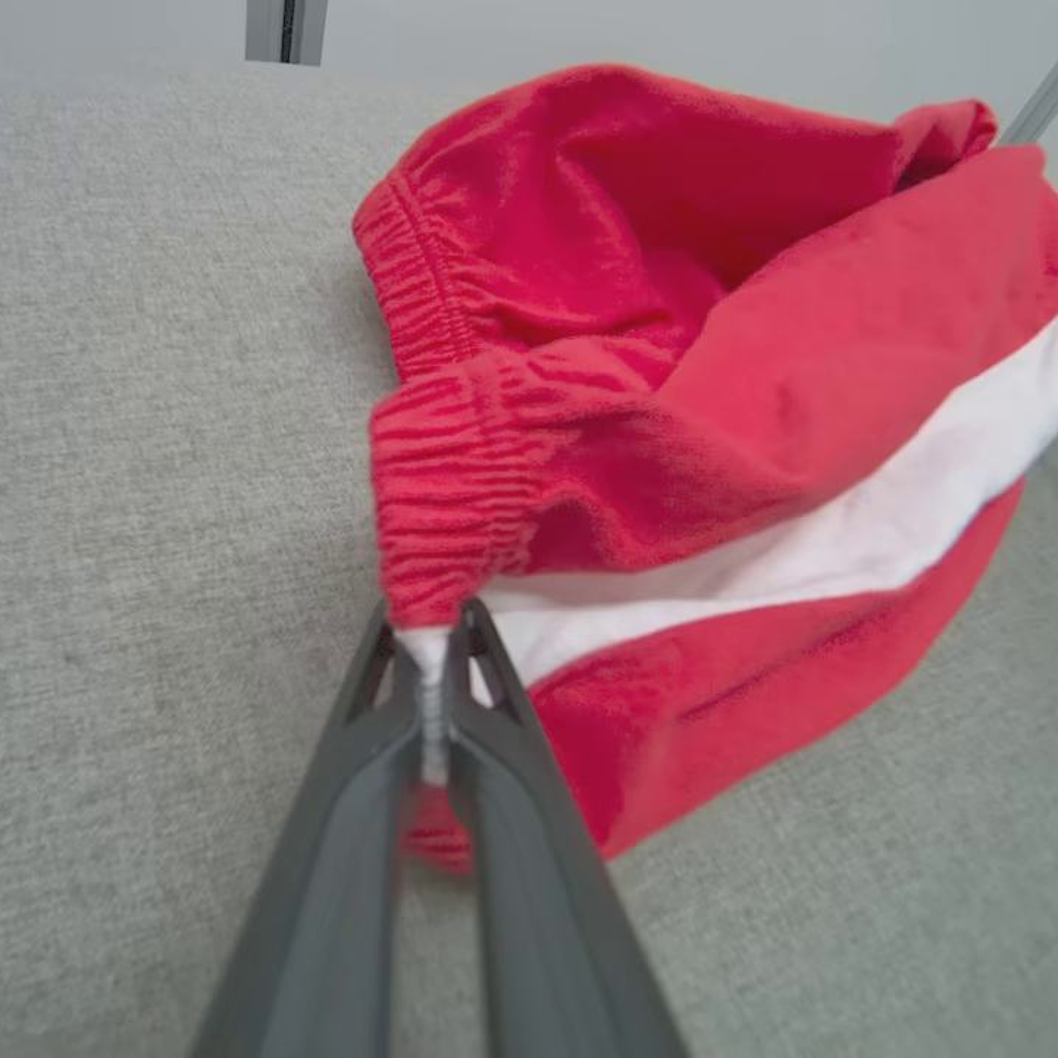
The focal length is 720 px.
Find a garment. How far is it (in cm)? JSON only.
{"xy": [758, 382], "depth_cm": 13.9}
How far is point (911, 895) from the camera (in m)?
0.141
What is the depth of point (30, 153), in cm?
21.3
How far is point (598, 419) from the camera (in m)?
0.100
